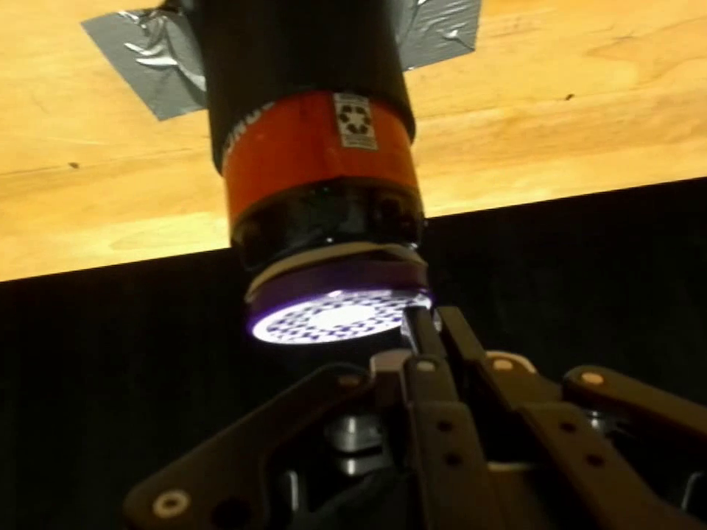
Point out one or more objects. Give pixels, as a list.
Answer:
- tan rubber band [323,253]

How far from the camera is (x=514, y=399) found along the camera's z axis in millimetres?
109

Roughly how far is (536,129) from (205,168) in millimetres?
219

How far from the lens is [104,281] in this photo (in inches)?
30.26

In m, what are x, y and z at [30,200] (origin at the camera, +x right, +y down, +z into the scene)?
(-0.205, -0.041, 0.338)

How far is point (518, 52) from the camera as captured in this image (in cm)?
28.6

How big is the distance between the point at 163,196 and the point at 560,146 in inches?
11.08

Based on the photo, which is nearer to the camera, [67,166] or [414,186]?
[414,186]

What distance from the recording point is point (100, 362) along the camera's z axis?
743 mm

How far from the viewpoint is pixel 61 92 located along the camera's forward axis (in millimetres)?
254

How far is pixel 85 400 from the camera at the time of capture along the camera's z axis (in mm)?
730

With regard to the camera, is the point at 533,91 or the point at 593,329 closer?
the point at 533,91

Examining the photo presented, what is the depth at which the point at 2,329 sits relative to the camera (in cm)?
75.0

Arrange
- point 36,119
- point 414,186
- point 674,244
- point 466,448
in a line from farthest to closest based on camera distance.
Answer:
point 674,244, point 36,119, point 414,186, point 466,448

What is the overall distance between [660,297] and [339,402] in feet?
2.704

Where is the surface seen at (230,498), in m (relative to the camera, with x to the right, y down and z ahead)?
(-0.019, 0.036, 0.082)

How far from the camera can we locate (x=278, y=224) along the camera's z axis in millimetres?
168
